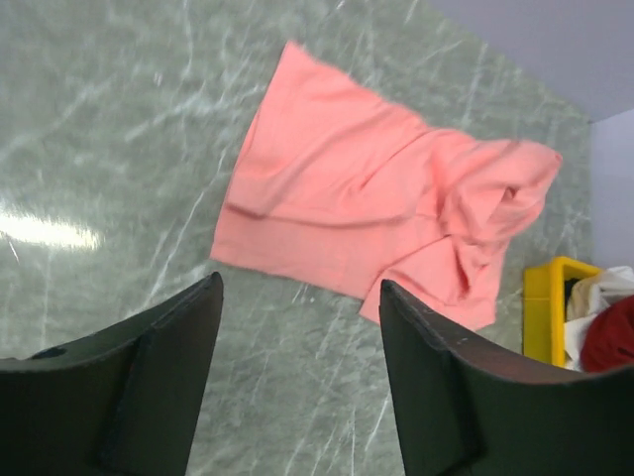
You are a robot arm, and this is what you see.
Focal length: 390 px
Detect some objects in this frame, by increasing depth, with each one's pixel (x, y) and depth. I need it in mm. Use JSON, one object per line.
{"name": "pink cloth", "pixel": [337, 185], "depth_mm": 434}
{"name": "red cloth", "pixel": [608, 343], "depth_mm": 498}
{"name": "white cloth", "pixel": [589, 297], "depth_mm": 539}
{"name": "yellow plastic bin", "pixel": [544, 317], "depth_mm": 554}

